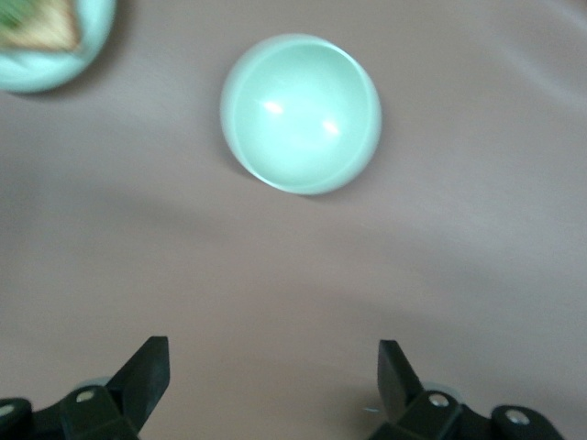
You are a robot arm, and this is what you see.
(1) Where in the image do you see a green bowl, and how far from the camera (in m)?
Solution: (x=302, y=114), 0.36 meters
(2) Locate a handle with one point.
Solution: The camera can't see the handle from here.
